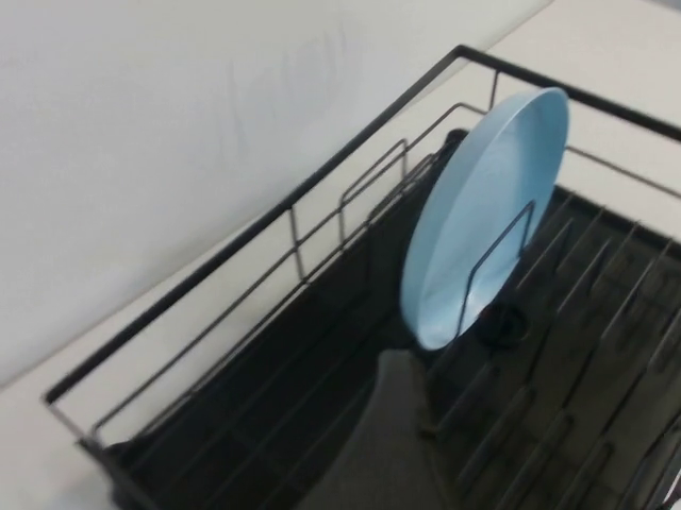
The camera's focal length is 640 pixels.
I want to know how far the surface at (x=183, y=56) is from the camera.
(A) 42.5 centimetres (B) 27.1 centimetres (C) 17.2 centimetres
(A) 42.5 centimetres
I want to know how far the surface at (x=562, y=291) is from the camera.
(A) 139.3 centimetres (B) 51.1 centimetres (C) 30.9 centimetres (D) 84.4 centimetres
(B) 51.1 centimetres
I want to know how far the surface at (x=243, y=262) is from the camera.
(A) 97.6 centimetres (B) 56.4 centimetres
(B) 56.4 centimetres
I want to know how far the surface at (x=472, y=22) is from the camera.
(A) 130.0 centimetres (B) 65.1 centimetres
(B) 65.1 centimetres
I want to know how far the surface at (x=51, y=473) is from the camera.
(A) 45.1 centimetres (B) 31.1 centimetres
(A) 45.1 centimetres
